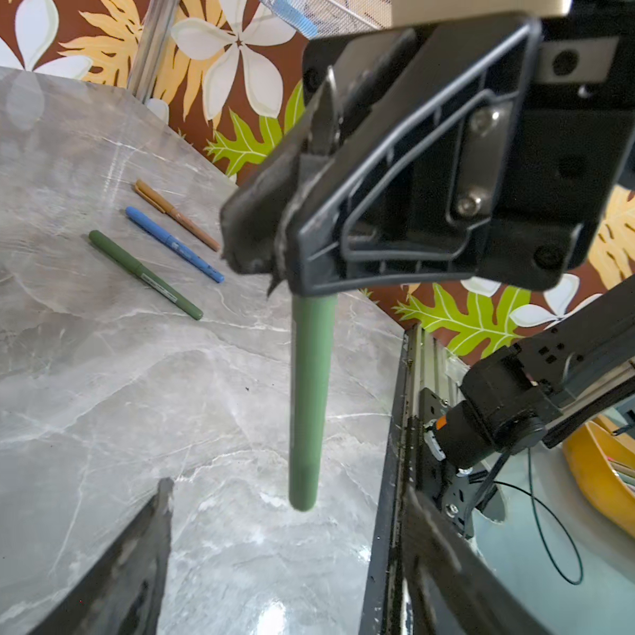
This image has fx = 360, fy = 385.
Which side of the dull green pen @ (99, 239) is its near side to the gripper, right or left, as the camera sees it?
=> right
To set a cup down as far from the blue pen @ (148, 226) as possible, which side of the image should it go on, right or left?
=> right
